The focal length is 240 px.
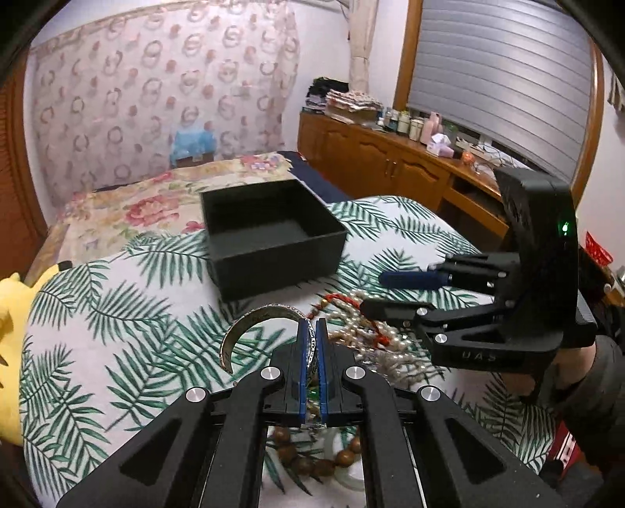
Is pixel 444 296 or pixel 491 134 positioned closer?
pixel 444 296

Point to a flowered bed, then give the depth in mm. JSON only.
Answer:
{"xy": [149, 203], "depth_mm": 867}

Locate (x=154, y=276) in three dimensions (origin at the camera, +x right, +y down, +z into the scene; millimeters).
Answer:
(-175, 11, 224)

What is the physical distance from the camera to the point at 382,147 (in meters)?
1.337

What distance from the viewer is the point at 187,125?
1.475 m

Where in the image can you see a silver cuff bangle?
[250, 324]

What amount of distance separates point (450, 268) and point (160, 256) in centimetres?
30.5

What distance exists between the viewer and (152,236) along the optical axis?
1.803 ft

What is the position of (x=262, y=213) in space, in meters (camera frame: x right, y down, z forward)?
(-0.065, -0.069, 0.304)

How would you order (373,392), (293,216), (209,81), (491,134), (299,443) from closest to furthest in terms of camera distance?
(373,392)
(299,443)
(293,216)
(491,134)
(209,81)

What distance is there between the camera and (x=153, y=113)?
1241mm

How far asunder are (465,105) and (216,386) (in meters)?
1.885

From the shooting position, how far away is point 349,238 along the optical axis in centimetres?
31.6

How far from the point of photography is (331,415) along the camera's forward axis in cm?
6.5

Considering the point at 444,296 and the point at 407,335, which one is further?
the point at 444,296

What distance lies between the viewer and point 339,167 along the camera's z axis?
1732 mm

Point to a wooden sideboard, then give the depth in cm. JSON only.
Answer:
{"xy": [391, 164], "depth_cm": 132.6}

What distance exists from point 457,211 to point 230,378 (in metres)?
1.492

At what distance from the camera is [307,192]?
28.2 centimetres

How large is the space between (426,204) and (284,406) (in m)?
1.365

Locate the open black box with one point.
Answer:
(274, 238)
